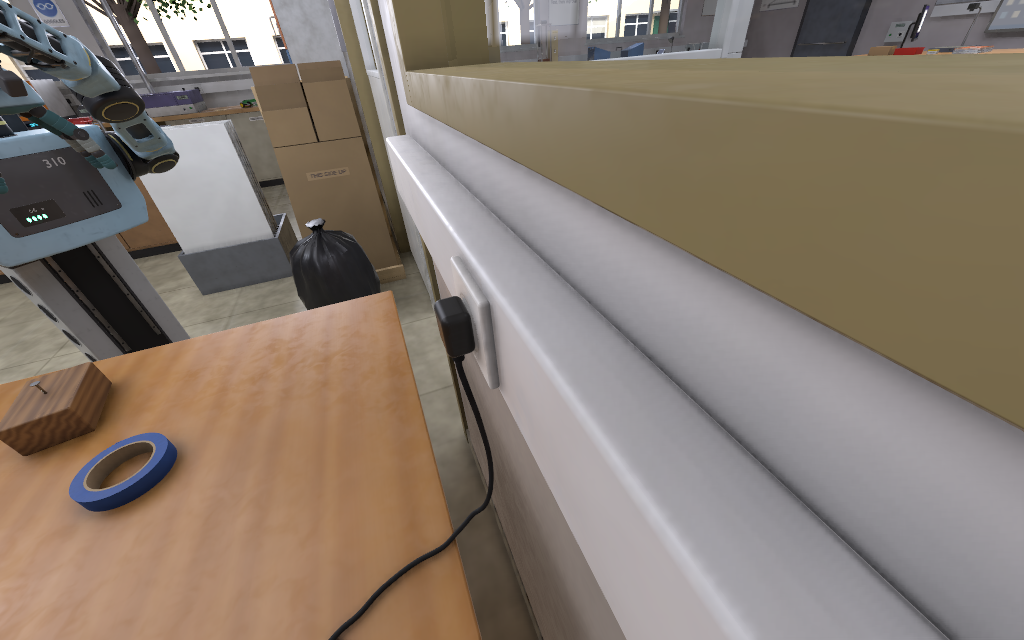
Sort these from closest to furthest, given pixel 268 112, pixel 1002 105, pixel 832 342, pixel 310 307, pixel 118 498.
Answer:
pixel 1002 105, pixel 832 342, pixel 118 498, pixel 310 307, pixel 268 112

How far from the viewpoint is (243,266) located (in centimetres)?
259.1

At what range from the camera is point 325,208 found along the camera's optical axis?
8.077ft

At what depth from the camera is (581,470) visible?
0.564ft

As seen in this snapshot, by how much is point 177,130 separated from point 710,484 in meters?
3.091

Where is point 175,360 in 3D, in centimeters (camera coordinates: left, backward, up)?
(70.0, -77.6, -8.4)

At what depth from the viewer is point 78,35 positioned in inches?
159.80

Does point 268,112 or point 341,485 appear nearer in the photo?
point 341,485

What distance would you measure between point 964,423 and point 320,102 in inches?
119.16

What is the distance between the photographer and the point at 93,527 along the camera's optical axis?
1.623 ft

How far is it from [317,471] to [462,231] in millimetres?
438

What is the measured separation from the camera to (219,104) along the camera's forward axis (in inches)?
187.47

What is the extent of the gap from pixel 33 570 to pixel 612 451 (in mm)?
743

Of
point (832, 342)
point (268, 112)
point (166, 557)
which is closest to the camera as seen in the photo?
point (832, 342)

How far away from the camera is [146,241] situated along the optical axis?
311.3 centimetres

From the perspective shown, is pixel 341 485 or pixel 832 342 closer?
pixel 832 342

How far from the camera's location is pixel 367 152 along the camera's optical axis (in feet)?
9.073

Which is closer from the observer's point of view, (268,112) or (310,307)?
(310,307)

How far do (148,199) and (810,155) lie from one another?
4.244 metres

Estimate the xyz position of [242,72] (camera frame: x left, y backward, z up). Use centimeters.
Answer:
(336.8, -466.3, 309.3)

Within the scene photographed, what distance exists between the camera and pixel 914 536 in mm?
96

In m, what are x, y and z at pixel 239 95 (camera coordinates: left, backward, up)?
(3.495, -4.786, 2.880)
